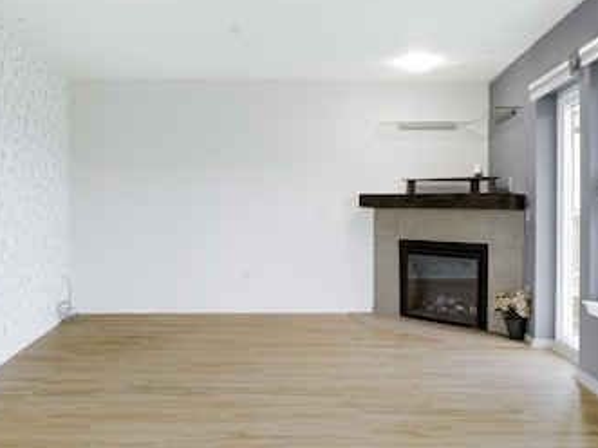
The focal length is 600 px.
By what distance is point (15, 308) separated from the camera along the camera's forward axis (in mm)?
4149

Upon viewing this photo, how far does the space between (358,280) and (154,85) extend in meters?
2.77

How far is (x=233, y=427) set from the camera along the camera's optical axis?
2.83 m

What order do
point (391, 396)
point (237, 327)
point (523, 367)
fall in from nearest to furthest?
1. point (391, 396)
2. point (523, 367)
3. point (237, 327)

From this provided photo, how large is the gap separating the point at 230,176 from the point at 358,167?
4.13 feet

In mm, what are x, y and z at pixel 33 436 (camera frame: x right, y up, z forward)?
(-1217, -972, 2623)

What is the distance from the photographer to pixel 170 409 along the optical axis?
10.0 ft

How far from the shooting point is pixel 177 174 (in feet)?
19.0

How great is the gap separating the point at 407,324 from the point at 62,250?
128 inches

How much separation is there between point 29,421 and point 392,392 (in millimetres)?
1949

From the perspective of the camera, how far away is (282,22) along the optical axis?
401 centimetres

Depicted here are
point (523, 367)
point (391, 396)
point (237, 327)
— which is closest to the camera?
point (391, 396)

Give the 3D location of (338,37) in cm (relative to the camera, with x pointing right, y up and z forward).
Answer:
(27, 134, 437)

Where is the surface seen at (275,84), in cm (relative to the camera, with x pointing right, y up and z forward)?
(-25, 137, 591)

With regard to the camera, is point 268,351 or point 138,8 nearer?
point 138,8

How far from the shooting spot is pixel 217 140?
5.83m

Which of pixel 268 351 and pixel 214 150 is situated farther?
pixel 214 150

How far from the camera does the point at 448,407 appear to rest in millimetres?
3232

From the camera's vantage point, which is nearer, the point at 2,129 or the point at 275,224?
the point at 2,129

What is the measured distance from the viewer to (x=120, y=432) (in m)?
2.70

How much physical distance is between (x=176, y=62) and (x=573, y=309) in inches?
144

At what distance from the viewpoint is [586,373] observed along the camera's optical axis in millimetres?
3743

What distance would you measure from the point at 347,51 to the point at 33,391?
10.9 ft
